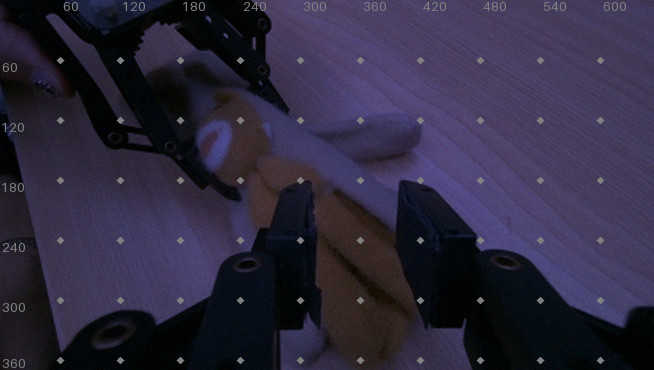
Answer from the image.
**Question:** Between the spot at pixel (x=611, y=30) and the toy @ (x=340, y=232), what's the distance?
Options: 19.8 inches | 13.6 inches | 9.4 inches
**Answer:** 9.4 inches

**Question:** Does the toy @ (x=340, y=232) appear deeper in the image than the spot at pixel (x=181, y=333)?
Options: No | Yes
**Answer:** Yes

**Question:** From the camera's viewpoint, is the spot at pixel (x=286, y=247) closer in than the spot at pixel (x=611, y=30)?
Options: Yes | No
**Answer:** Yes

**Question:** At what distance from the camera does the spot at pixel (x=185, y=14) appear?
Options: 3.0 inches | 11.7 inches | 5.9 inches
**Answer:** 5.9 inches

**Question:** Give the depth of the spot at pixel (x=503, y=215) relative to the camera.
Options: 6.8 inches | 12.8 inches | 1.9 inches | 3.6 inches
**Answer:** 6.8 inches

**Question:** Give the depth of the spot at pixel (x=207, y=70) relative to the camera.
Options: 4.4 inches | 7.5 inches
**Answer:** 7.5 inches

